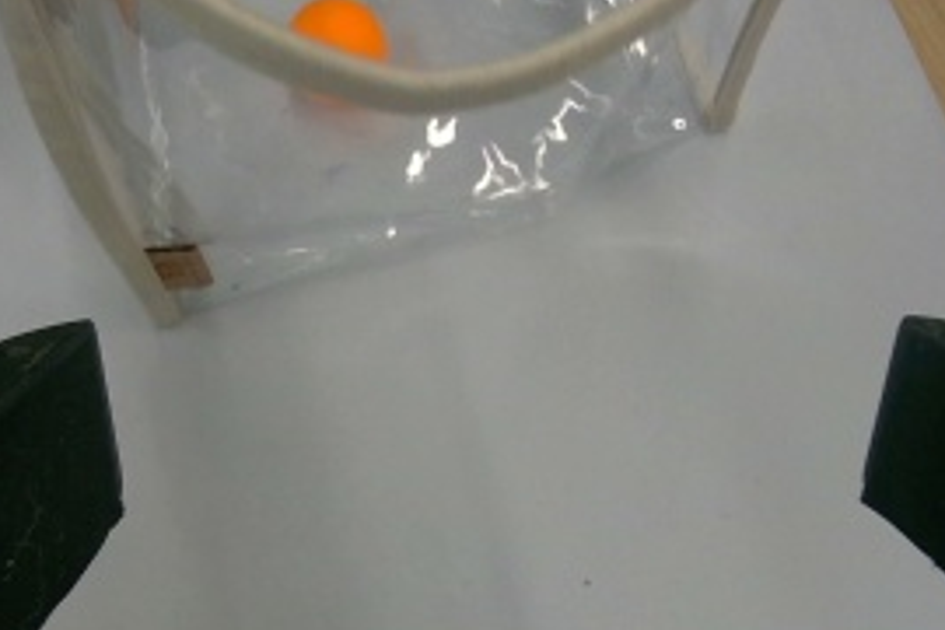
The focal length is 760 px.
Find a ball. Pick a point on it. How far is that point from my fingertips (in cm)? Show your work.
Where the fingertips would meet: at (496, 404), depth ≈ 11.2 cm
Ball: at (341, 26), depth ≈ 30.1 cm
Forward = object depth − fingertip depth = 30.1 − 11.2 = 18.9 cm
Right of the fingertips ≈ -4.7 cm
Down from the fingertips ≈ -13.9 cm
Straight-line distance = √(forward² + right² + down²) = √(18.9² + (-4.7)² + (-13.9)²) = 23.9 cm
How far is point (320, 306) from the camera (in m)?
0.311
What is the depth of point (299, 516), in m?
0.297
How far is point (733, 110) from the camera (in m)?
0.309
